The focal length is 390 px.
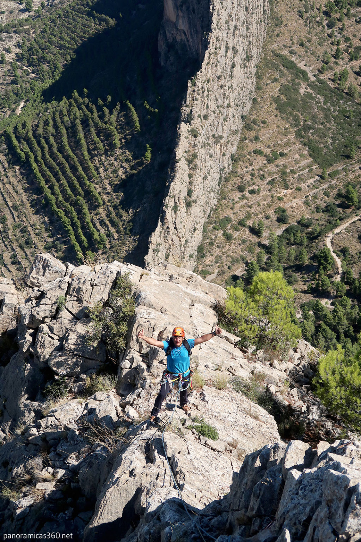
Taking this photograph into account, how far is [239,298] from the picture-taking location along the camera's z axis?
59.7 feet

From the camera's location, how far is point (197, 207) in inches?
2879

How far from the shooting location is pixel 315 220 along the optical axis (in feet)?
251

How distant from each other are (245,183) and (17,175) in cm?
4592

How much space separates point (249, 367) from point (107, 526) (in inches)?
297

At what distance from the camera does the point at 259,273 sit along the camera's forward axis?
818 inches

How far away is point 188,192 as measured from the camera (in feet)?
236

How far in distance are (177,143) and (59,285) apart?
204ft

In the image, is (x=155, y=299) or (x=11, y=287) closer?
(x=155, y=299)

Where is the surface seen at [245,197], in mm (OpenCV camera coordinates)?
(13023, -14646, 78000)

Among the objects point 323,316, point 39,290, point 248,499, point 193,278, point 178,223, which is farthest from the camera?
point 178,223

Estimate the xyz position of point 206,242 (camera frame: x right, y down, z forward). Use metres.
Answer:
(4.94, -5.34, 73.25)

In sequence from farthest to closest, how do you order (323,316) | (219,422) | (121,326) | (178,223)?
(178,223)
(323,316)
(121,326)
(219,422)

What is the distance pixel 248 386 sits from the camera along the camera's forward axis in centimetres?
1196

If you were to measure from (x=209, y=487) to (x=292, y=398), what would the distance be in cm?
711

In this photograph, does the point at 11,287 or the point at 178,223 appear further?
the point at 178,223

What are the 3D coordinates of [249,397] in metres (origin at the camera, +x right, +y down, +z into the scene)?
(2.06, 3.77, 11.66)

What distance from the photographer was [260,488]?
5.68 metres

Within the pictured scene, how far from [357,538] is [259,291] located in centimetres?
1567

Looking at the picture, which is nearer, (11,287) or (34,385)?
(34,385)

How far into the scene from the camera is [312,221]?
7581 cm

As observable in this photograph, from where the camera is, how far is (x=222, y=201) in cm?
7825

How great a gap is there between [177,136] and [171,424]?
230 ft
